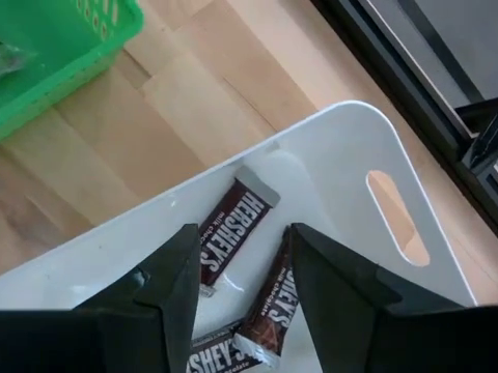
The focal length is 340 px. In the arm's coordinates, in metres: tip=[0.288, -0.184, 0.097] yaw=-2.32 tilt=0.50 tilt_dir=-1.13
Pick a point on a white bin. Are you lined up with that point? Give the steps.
White bin: at (347, 165)
Going straight down, the gripper lands at: (207, 232)
Offset right in the image ≈ 0.073 m
Offset up in the image ≈ 0.038 m
Image right, in the arm's axes = (cos(yaw), sin(yaw)) = (cos(-2.32), sin(-2.32)) = (-0.681, -0.732)
Image up, in the arm's axes = (-sin(yaw), cos(yaw)) = (0.732, -0.681)
Move = offset right · image right + offset up · image up = 0.073 · (-0.681, -0.732) + 0.038 · (0.732, -0.681) = (-0.022, -0.079) m
Goal = tip + move = (0.288, -0.184) + (-0.022, -0.079) = (0.266, -0.263) m
Length of the move = √((-0.022)² + (-0.079)²) = 0.082 m
Lined up (within 0.02 m)? 0.082 ≥ 0.02, so no
